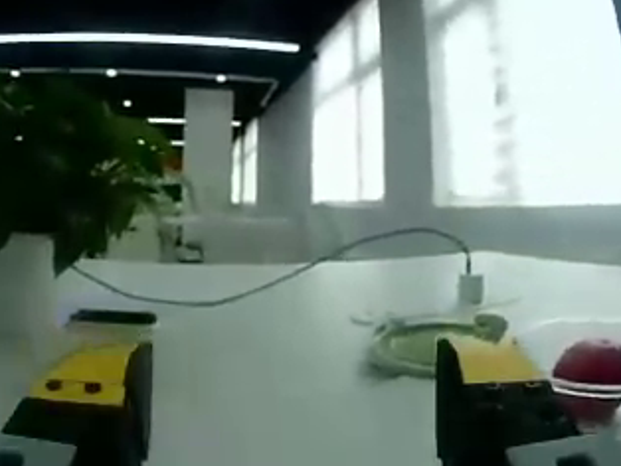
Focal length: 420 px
**How far into the scene is the red tomato at (596, 366), counting from the camera? Use a full sentence.**
Relative to the camera, the red tomato at (596, 366) sits at a depth of 0.240 meters.

**distance camera the potted plant at (26, 194)
Use a full sentence.**
The potted plant at (26, 194) lies at roughly 0.327 meters from the camera.

**What is the depth value of the green-rimmed lid at (428, 338)? Use a full sentence.**
The distance from the camera to the green-rimmed lid at (428, 338) is 0.482 meters.

**How far off is the spot at (216, 91) from whoever took this picture? Use a full sentence.**
The distance between the lens and the spot at (216, 91) is 5.587 meters.

**How far does the camera sit from the spot at (121, 58)? Use a full sentence.**
The spot at (121, 58) lies at roughly 4.380 meters from the camera.

**Which of the two, the spot at (299, 34) or the spot at (22, 263), is further from the camera? Use a full sentence.**
Of the spot at (299, 34) and the spot at (22, 263), the more remote from the camera is the spot at (299, 34).

